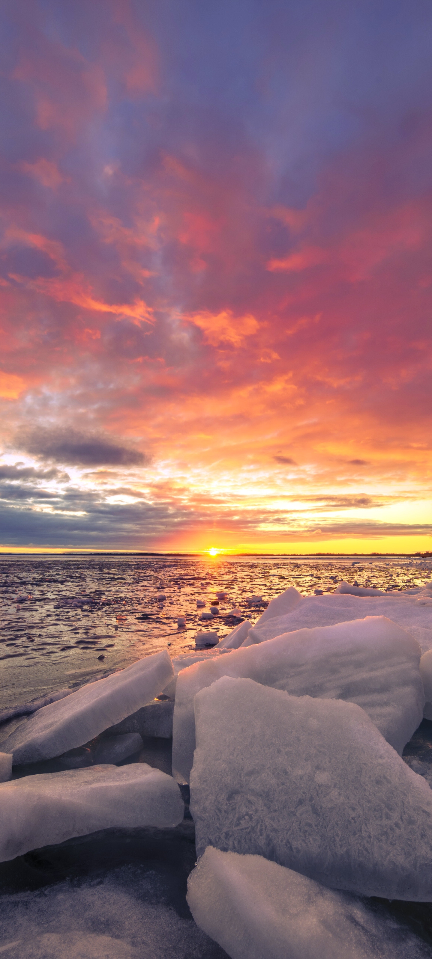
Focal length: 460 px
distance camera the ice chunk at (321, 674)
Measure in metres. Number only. 1.81
